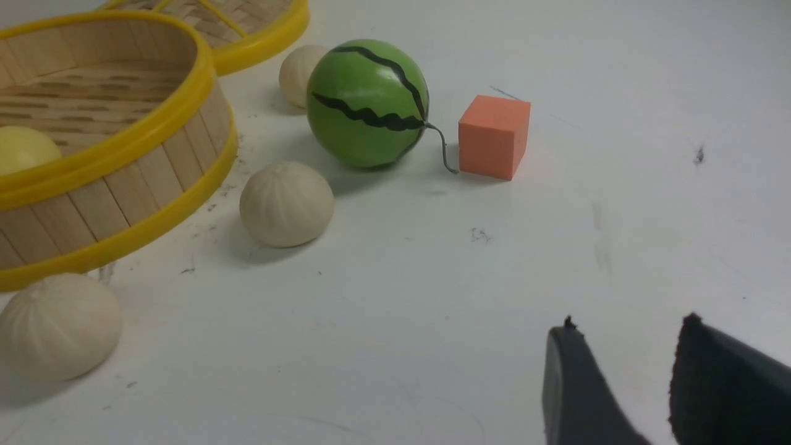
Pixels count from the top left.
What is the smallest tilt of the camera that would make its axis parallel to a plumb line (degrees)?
49 deg
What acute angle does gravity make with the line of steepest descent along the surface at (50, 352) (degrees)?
23 deg
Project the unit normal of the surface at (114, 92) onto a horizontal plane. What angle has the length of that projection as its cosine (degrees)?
89 deg
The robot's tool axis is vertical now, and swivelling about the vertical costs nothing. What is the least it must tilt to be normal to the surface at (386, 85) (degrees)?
48 deg
